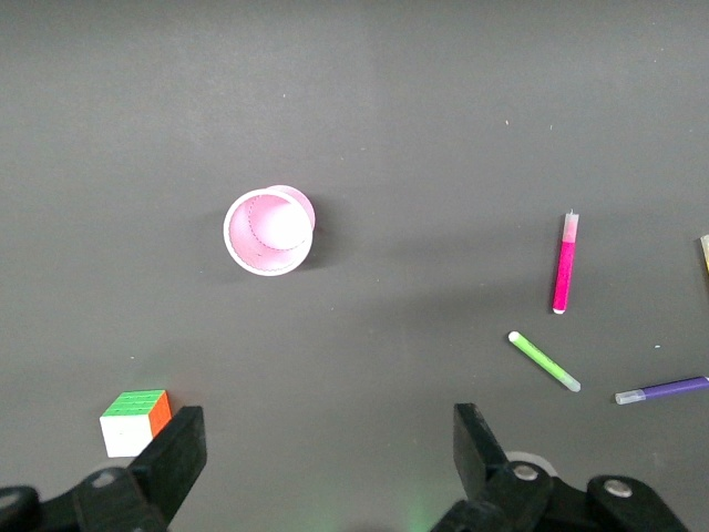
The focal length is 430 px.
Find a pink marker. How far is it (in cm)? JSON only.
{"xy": [572, 218], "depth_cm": 53.8}
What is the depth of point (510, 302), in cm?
57.2
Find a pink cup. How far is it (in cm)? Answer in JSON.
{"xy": [269, 224], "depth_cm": 53.0}
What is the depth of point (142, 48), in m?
0.476
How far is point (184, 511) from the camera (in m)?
0.649
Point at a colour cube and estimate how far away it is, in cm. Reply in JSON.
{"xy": [139, 415], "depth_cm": 53.9}
